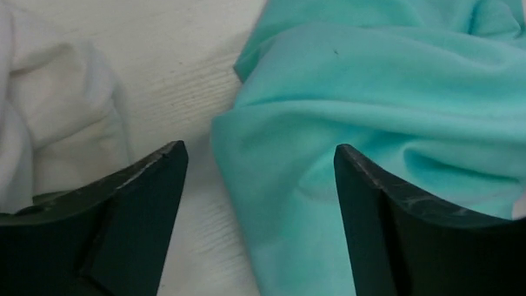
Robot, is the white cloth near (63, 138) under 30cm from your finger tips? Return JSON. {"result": true}
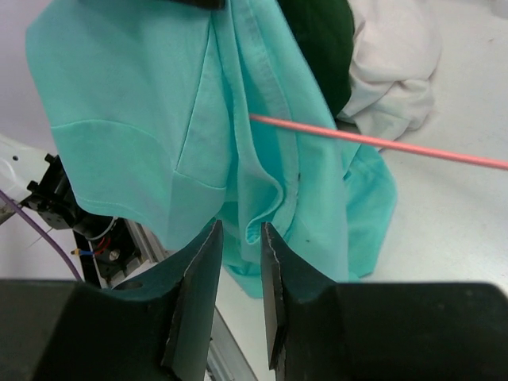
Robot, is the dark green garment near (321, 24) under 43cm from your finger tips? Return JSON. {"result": true}
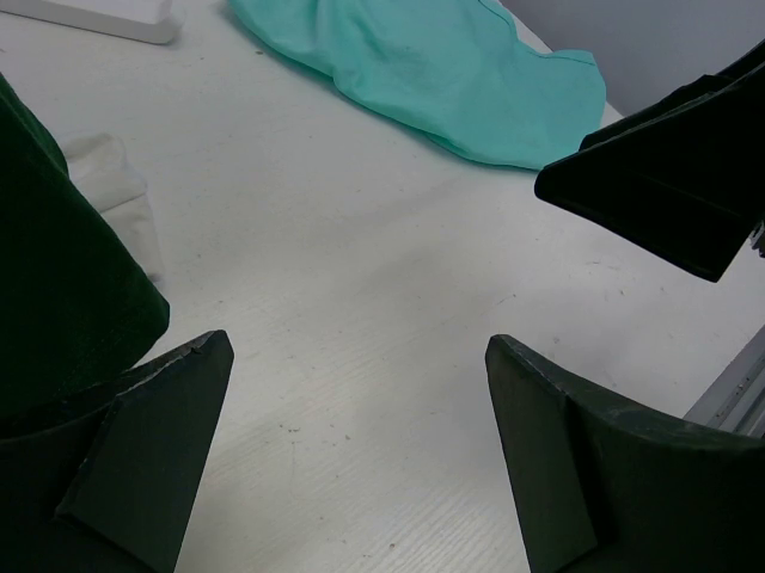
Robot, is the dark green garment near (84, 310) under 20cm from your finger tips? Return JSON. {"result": true}
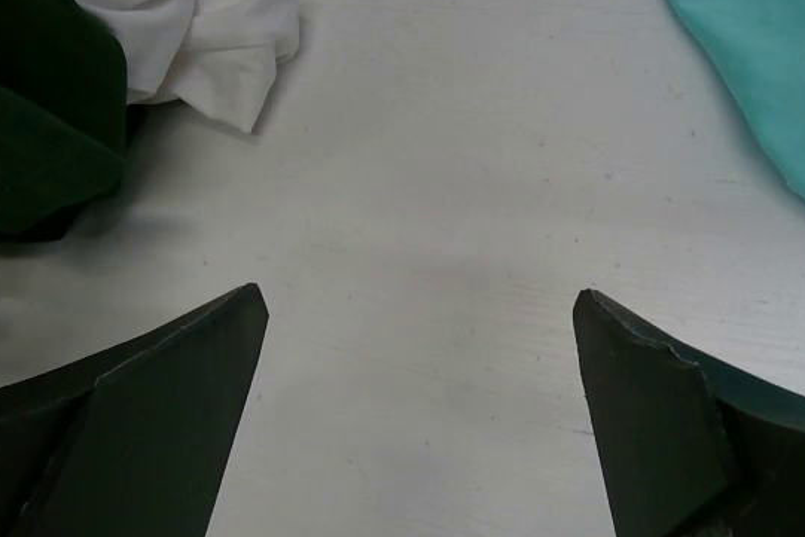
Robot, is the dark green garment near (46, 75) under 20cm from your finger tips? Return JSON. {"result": false}
